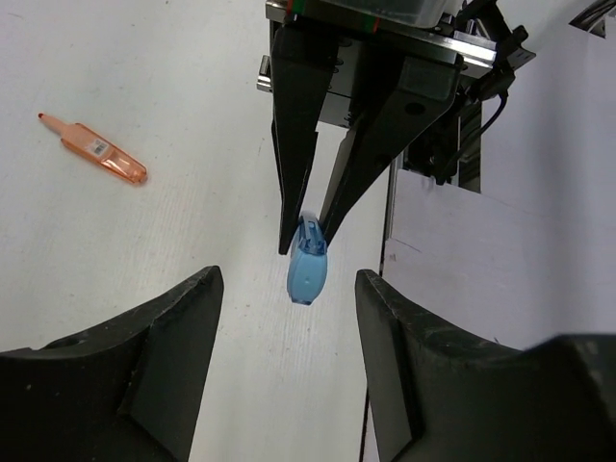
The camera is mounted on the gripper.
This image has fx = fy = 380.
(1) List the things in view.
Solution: Black robot grippers, a small blue object, an orange tube-shaped object, a white surface
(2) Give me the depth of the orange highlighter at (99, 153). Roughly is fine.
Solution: Seen from the camera, the orange highlighter at (99, 153) lies at a depth of 362 mm.
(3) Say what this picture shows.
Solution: A robot gripper holds a small blue object in front of another open gripper, with an orange tube-shaped object lying on a white surface nearby.
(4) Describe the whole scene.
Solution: A black robot gripper reaches in from the top and holds a small blue object between its fingers, above a white surface. An orange, tube-shaped object with a narrow tip lies on the surface to the left. The dark fingers of the camera's own gripper are open at the bottom of the view.
